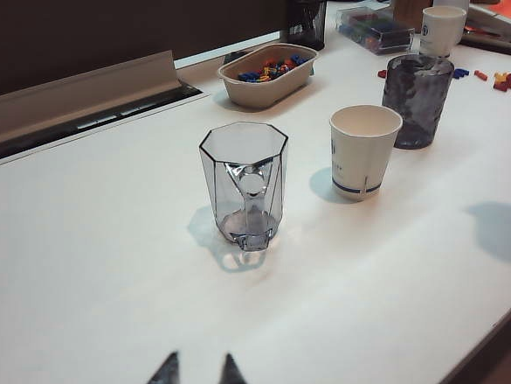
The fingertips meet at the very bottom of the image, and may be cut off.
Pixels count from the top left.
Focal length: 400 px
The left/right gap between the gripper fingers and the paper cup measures 131 millimetres to the right.
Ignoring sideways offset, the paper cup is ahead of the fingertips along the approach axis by 311 millimetres.
